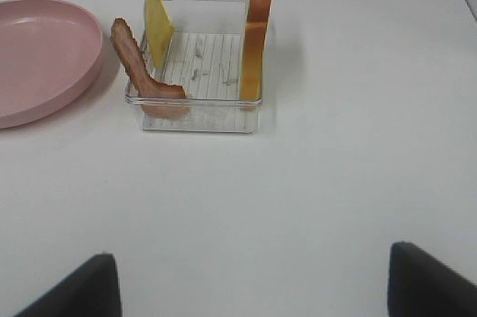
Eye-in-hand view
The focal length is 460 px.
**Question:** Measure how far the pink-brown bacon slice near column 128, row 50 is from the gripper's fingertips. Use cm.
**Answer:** 37 centimetres

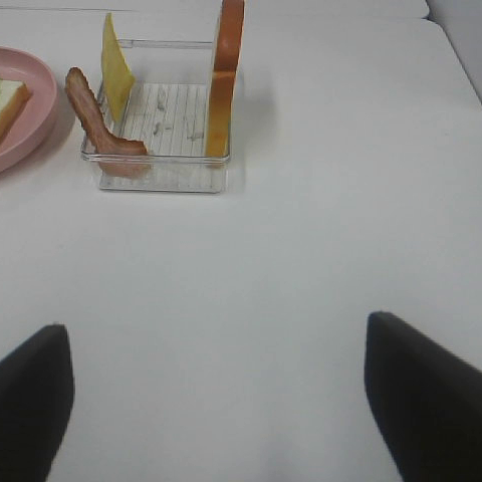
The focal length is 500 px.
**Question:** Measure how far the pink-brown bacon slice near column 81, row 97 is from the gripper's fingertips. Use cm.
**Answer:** 37 centimetres

